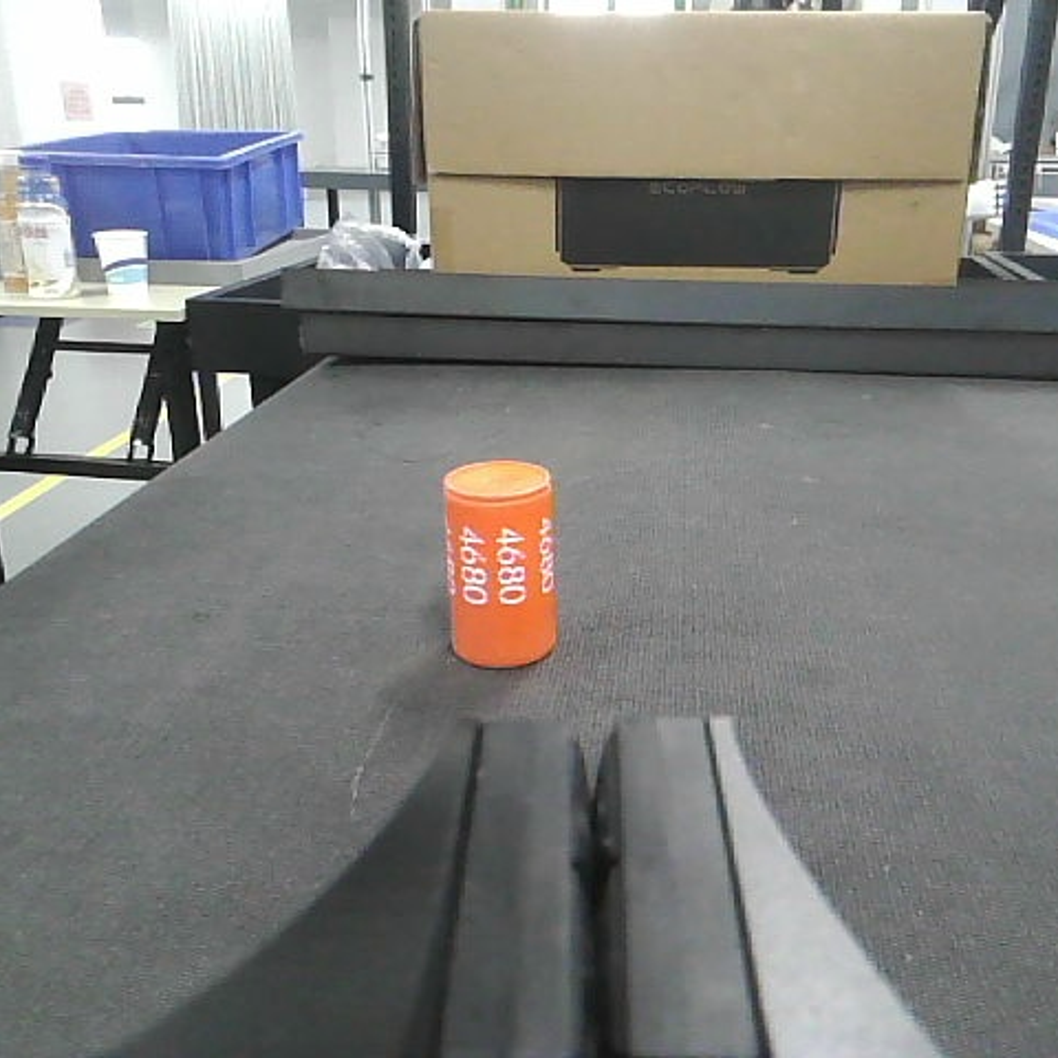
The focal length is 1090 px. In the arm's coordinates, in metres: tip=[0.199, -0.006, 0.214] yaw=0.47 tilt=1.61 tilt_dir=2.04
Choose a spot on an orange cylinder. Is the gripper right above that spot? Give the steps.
Orange cylinder: pixel (499, 565)
Going straight down, the gripper lands: below the picture
Error right in the picture ~ -0.029 m
Error up in the picture ~ 0.310 m
Picture right, in the arm's axes = (cos(yaw), sin(yaw)) = (cos(0.47), sin(0.47)) = (0.892, 0.453)
Picture up, in the arm's axes = (-sin(yaw), cos(yaw)) = (-0.453, 0.892)
Move = error right * picture right + error up * picture up = -0.029 * (0.892, 0.453) + 0.310 * (-0.453, 0.892) = (-0.166, 0.263) m
Goal = tip + move = (0.199, -0.006) + (-0.166, 0.263) = (0.033, 0.257) m
Distance to move = sqrt((-0.166)**2 + 0.263**2) = 0.311 m
Lined up (within 0.02 m)? 0.311 >= 0.02, so no
